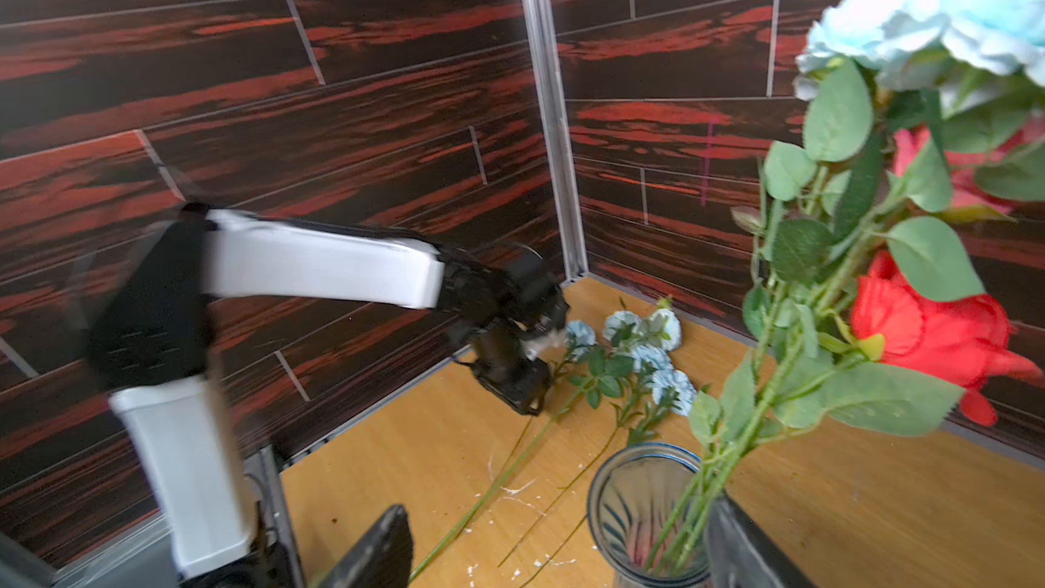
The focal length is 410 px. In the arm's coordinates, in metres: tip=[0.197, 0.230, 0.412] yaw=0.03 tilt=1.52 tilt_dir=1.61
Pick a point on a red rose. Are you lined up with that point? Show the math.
Red rose: at (944, 338)
Where the gripper would land, going straight down: below the picture
Gap right in the picture ≈ 0.178 m
Gap up in the picture ≈ 0.100 m
Picture right, in the arm's axes = (cos(yaw), sin(yaw)) = (cos(0.03), sin(0.03)) = (1.000, 0.030)
Picture up, in the arm's axes = (-sin(yaw), cos(yaw)) = (-0.030, 1.000)
Move = gap right × picture right + gap up × picture up = 0.178 × (1.000, 0.030) + 0.100 × (-0.030, 1.000) = (0.175, 0.105) m
New position = tip + move = (0.197, 0.230) + (0.175, 0.105) = (0.372, 0.335) m
Distance to move = √(0.175² + 0.105²) = 0.204 m
Lined up (within 0.02 m)? 0.204 ≥ 0.02, so no
